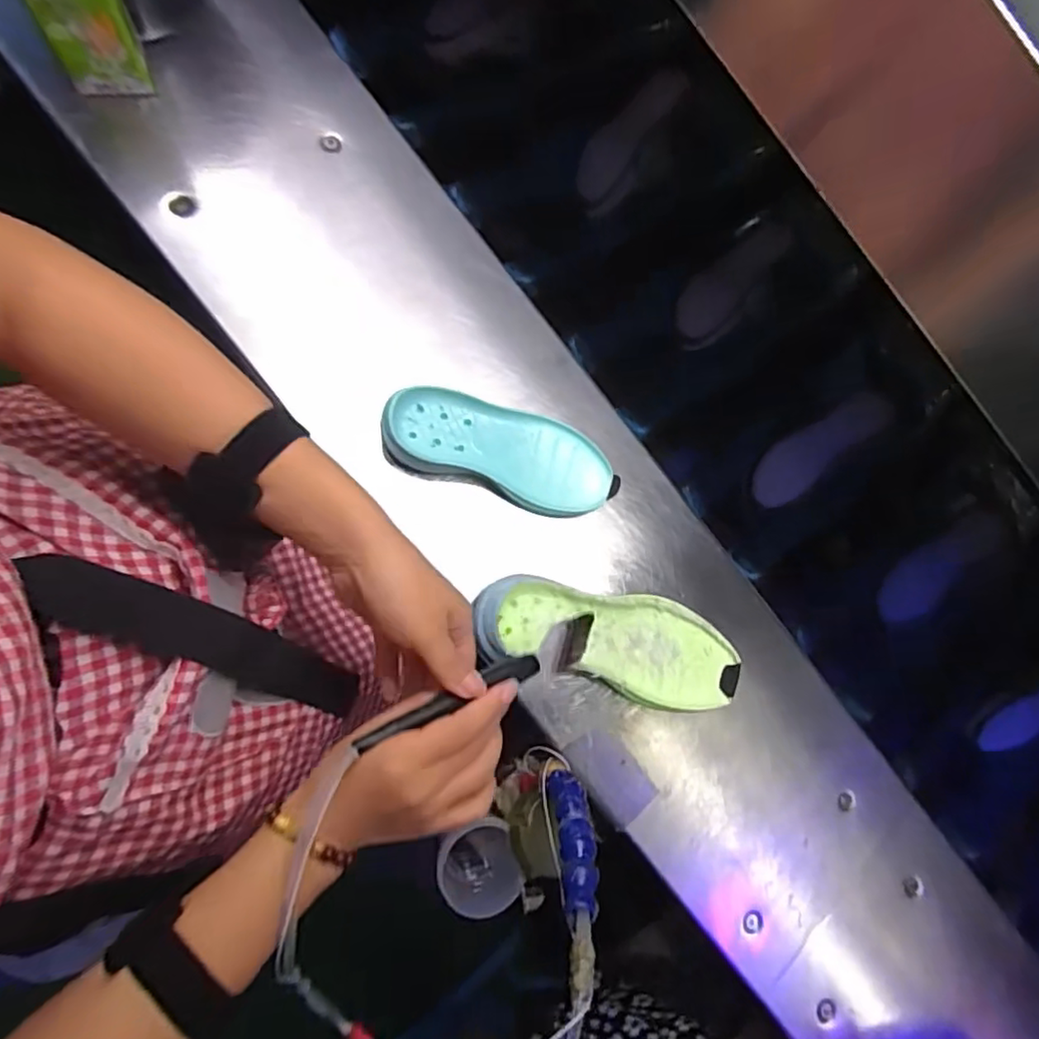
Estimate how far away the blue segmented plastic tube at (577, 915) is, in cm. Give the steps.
Edges: (565, 766), (580, 1021)
Physical size across the line of sight ~ 17.2 cm
Apparent size = sqrt((580 - 565)**2 + (1021 - 766)**2) = 255 px
Focal length ~ 630 px
Depth = focal length * physical size / apparent size = 630 * 17.2 / 255 = 42.5 cm
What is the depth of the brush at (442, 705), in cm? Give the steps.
Edges: (356, 753), (594, 620)
Physical size across the line of sight ~ 17.3 cm
Apparent size = sqrt((594 - 356)**2 + (753 - 620)**2) = 273 px
Depth = focal length * physical size / apparent size = 630 * 17.3 / 273 = 39.9 cm
